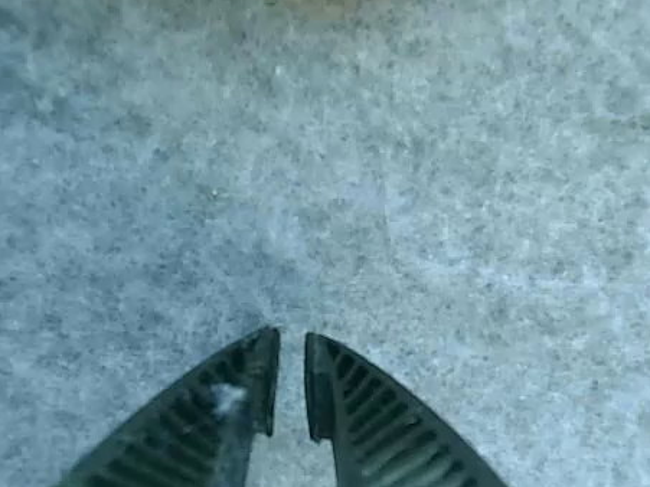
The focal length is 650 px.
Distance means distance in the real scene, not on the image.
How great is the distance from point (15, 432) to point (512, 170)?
4.47 inches

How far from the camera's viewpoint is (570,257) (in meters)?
0.141

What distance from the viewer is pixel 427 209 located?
0.138m

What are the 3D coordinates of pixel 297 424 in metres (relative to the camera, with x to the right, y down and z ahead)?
(-0.005, 0.036, 0.129)

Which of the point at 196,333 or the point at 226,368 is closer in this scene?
the point at 226,368

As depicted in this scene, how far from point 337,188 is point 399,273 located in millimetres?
22

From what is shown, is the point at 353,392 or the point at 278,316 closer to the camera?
the point at 353,392

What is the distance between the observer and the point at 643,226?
0.467 ft

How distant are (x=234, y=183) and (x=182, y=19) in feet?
0.120

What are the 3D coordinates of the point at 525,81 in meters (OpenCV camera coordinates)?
(0.044, -0.036, 0.142)

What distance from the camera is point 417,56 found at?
5.52 inches

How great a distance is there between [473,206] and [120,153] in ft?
0.245

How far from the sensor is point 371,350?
0.443 ft

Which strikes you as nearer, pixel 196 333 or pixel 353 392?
pixel 353 392

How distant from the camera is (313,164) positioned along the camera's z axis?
136 mm

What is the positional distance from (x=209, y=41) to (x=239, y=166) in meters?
0.027

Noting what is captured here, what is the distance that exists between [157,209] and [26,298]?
0.030 m

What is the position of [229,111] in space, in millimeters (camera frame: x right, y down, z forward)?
(-20, -28, 136)

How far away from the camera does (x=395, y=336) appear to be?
13.6cm

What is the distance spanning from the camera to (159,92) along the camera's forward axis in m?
0.135

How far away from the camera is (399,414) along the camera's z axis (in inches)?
3.98
